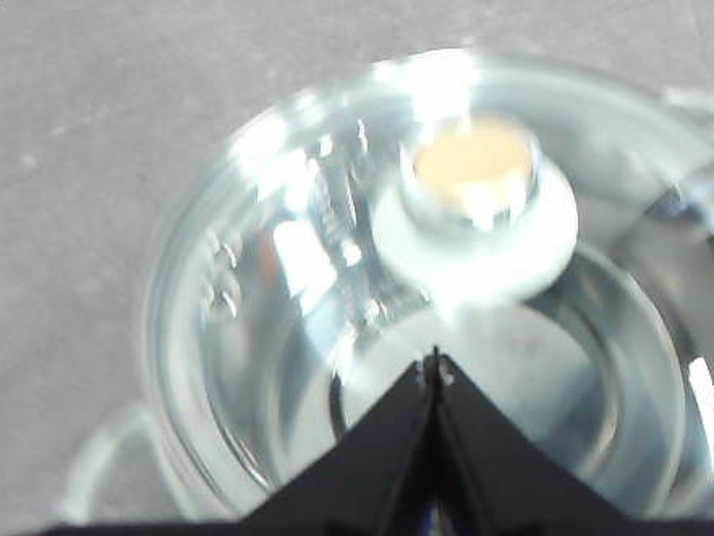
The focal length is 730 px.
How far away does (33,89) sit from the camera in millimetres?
598

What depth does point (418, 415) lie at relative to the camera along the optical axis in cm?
10.7

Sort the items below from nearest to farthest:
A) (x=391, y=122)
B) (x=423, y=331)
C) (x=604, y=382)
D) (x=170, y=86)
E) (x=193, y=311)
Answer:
(x=193, y=311) < (x=391, y=122) < (x=604, y=382) < (x=423, y=331) < (x=170, y=86)

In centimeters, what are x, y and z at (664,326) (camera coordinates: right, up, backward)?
(14.8, -2.8, -34.3)

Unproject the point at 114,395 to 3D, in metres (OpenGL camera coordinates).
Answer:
(-0.131, -0.069, -0.422)

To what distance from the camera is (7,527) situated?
38.6 cm

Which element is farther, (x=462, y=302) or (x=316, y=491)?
(x=462, y=302)

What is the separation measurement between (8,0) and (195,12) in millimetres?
176

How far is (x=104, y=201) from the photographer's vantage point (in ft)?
1.689

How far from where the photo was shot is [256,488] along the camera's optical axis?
236 millimetres

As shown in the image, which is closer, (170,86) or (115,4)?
(170,86)

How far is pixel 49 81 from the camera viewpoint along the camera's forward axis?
60.2cm

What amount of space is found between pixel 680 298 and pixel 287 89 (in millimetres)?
347

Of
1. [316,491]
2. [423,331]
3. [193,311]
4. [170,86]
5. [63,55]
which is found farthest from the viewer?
[63,55]

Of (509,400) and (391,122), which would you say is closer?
(391,122)

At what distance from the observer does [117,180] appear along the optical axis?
1.724 feet

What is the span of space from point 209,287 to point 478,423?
0.700ft

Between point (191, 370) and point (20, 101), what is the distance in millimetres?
414

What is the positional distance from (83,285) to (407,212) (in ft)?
0.967

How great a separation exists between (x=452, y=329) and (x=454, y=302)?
6.83 inches

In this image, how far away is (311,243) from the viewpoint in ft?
1.122

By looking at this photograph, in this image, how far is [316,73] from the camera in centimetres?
57.1

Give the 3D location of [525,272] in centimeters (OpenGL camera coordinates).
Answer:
(5.3, -0.2, -23.0)
